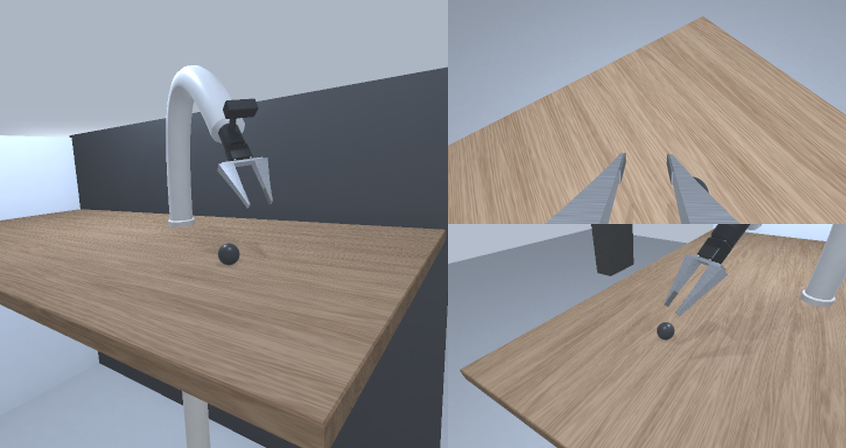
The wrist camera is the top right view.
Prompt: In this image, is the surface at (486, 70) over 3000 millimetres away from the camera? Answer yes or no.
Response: no

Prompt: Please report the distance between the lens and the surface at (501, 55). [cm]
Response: roughly 180.5 centimetres

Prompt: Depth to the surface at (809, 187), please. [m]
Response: roughly 0.246 metres

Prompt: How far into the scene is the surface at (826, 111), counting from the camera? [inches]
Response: roughly 11.8 inches

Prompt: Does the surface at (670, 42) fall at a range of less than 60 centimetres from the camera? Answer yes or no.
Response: yes

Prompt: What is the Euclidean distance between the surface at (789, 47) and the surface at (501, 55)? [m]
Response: roughly 2.922 metres

